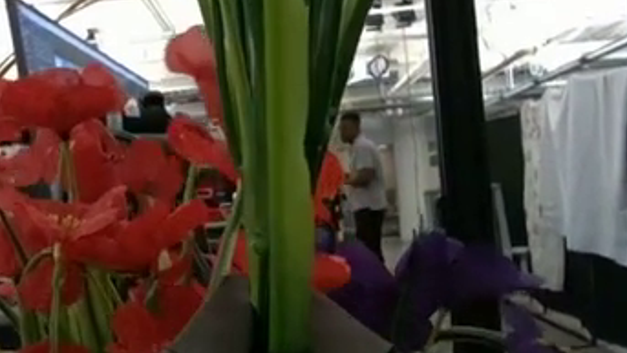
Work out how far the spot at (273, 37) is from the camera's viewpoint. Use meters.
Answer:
0.083 meters
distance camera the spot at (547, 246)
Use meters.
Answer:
4.402 meters
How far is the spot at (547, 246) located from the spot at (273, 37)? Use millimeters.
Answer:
4631 millimeters
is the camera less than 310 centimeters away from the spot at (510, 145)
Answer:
No
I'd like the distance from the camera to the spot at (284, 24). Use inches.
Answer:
3.3 inches
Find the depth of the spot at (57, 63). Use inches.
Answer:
39.9 inches
